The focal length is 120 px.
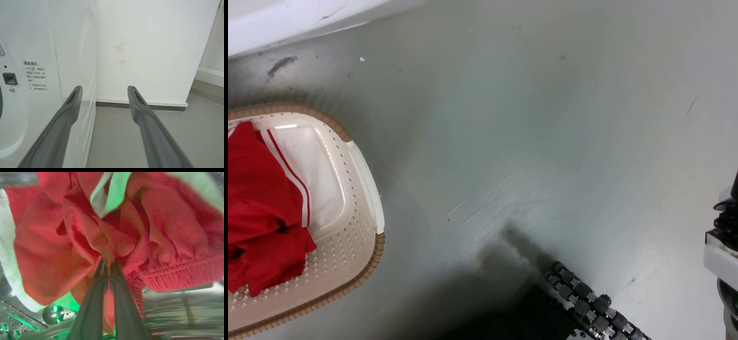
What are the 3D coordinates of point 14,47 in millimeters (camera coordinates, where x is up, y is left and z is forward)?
(52, 138, 150)

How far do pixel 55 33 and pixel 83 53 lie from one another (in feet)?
0.590

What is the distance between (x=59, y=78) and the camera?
17.5 cm

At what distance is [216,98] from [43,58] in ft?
4.681

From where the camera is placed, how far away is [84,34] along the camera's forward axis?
0.337 metres

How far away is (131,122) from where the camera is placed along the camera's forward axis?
0.814 meters

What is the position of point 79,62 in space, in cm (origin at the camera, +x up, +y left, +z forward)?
(5.6, 8.4, 29.3)

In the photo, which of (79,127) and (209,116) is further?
(209,116)

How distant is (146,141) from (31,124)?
0.229m

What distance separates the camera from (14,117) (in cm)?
23.4

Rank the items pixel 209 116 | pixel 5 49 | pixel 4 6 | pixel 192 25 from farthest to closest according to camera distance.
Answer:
pixel 209 116 → pixel 192 25 → pixel 5 49 → pixel 4 6

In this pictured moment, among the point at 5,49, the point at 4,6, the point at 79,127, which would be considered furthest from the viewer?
the point at 79,127

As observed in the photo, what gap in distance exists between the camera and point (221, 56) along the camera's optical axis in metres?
1.148

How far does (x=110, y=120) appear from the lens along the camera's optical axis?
826 millimetres

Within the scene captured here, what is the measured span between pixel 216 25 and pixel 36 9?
1.503 metres

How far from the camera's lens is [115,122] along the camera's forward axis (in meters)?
0.802

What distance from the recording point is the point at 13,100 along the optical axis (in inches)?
8.39

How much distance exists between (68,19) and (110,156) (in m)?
0.615

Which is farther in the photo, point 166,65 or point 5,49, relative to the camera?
point 166,65

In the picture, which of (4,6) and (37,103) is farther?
(37,103)

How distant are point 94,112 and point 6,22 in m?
0.633

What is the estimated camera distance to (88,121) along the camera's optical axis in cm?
50.2

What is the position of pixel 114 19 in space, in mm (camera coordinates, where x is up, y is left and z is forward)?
(398, -12, 705)
